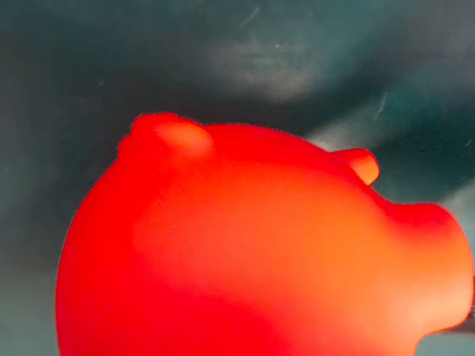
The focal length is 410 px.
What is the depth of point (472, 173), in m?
0.205
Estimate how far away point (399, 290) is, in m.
0.102
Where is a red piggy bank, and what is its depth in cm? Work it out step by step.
Position in the image: (253, 290)
Opposite edges: (56, 306), (413, 354)
Size in the image = sqrt((413 - 56)^2 + (354 - 306)^2) = 360 px
Actual size ≈ 9.1 cm
Depth = focal length * actual size / size in the image = 410 * 9.1 / 360 = 10.4 cm
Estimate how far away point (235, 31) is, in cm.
15.8
